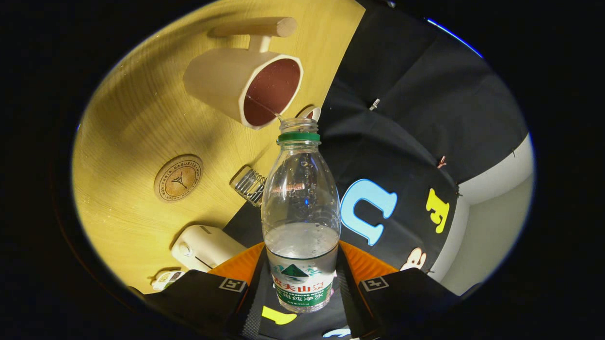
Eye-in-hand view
Operator: What's the camera depth reading for the round cork coaster at pixel (179,178)?
[A] 94mm [B] 192mm
Robot: B
Operator: In this picture, how far from the camera is the spot at pixel (437,154)?
[A] 845mm [B] 538mm
Robot: A
Operator: From where the camera is, is the spot at pixel (365,228) the more distant one compared to the spot at pixel (187,209)?
[A] Yes [B] No
Robot: A
Operator: From the camera, how far is the spot at pixel (399,176)?
[A] 794mm [B] 1626mm
Robot: A
Operator: Estimate the distance from the camera to the spot at pixel (318,182).
[A] 223mm [B] 103mm
Robot: B
Operator: For this image, determine the depth of the spot at pixel (227,248).
[A] 477mm [B] 270mm [C] 152mm
Robot: B
